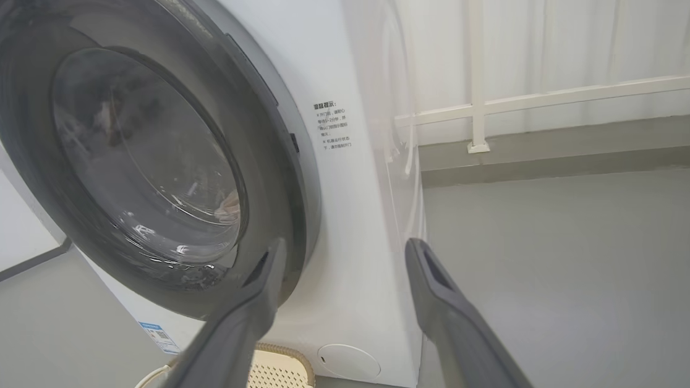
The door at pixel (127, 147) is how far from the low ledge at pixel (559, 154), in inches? It comes to 47.2 inches.
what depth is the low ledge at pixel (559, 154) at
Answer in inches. Its depth is about 41.0 inches.
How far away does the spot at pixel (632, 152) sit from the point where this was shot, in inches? The spot at pixel (632, 152) sits about 37.8 inches away.
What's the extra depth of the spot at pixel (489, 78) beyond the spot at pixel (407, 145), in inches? Close to 23.4 inches.
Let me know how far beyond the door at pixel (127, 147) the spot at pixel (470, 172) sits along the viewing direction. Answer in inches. by 27.5 inches
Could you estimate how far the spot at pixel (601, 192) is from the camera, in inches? The spot at pixel (601, 192) sits about 36.3 inches away.
